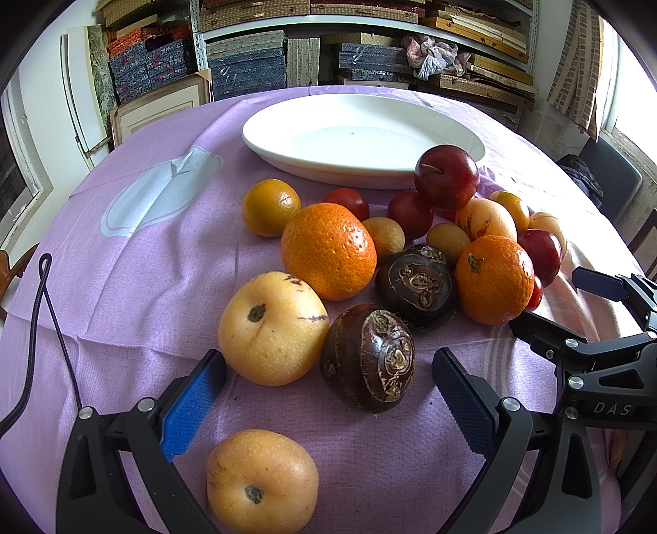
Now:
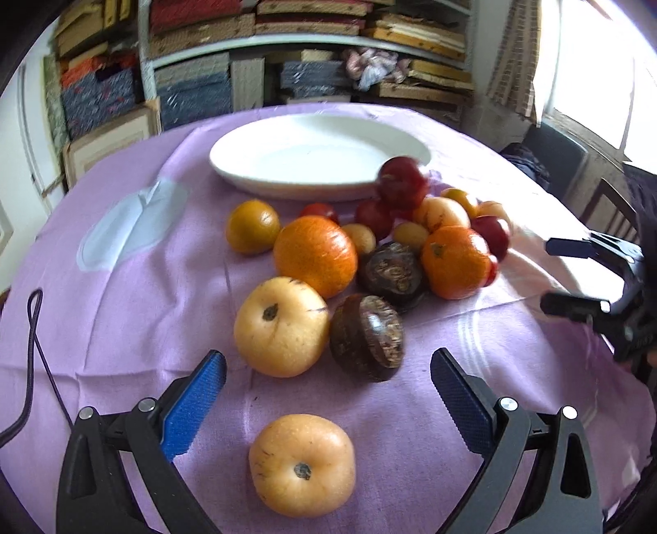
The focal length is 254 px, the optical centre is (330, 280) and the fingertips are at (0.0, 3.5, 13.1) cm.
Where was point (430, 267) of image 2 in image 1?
[463, 282]
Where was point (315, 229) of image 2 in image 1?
[328, 220]
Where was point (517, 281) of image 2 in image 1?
[557, 313]
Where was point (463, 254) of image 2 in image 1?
[504, 272]
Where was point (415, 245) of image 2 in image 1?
[452, 251]
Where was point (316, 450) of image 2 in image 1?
[271, 477]
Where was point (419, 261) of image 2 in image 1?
[453, 272]
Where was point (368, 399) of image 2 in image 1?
[358, 426]
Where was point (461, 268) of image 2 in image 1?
[499, 288]
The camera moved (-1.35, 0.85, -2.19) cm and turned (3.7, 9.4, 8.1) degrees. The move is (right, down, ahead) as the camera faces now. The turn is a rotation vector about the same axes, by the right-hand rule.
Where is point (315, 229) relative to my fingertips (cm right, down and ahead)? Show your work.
Same point in image 1: (328, 220)
Lens distortion: small
Without the rotation = (328, 220) rotated by (-3.7, -9.4, -8.1) degrees = (279, 240)
Disparity in x = 279 - 315 = -36 px
Pixels from centre = 279 - 330 = -51 px
Depth = (focal length * move right - pixels from centre * move ahead) / disparity = (254 * (-1.35) - (-51) * (-2.19)) / (-36) = (-342.9 - 111.69) / (-36) = -454.59 / (-36) = 12.6 cm
Right of the camera = (x - centre x) * depth / focal length = (315 - 330) * 12.6 / 254 = -0.7 cm
Down from the camera = (y - centre y) * depth / focal length = (229 - 280) * 12.6 / 254 = -2.5 cm
Offset = (right, down, depth) - fingertips = (-0.7, -2.5, 12.6) - (0.0, 3.5, 13.1) = (-0.7, -6.0, -0.5) cm
Between the fingers? no
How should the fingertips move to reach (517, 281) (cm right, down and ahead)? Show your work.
Same point in image 1: (557, 313)
Lens distortion: too large to triangulate
Depth ~ 17.2 cm
Right of the camera ~ 15.8 cm
Down from the camera ~ 0.2 cm
Offset = (right, down, depth) - fingertips = (15.8, 0.2, 17.2) - (0.0, 3.5, 13.1) = (15.8, -3.3, 4.1) cm
Between the fingers? no
